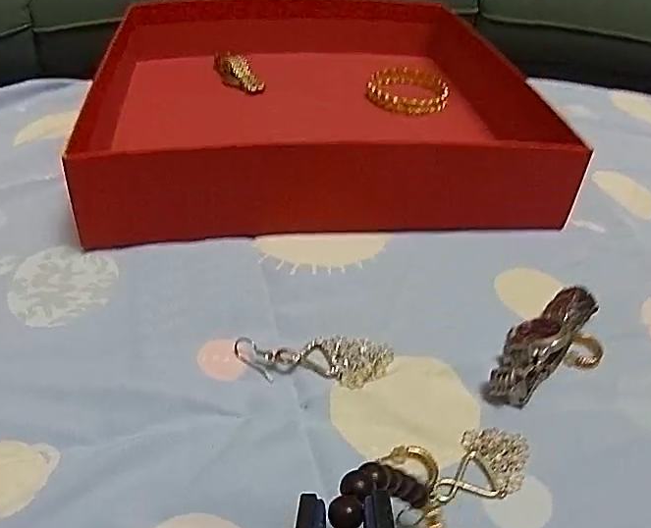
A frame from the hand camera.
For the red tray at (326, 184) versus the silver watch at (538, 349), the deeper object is the red tray.
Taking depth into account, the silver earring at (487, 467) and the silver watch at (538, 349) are 2.3 inches apart.
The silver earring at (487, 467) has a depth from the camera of 7.6 inches.
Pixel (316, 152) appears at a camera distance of 10.0 inches.
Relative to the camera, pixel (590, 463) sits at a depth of 7.7 inches.
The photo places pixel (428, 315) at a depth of 9.8 inches.
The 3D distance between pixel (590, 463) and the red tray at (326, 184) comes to 6.2 inches.
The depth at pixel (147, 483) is 7.1 inches.
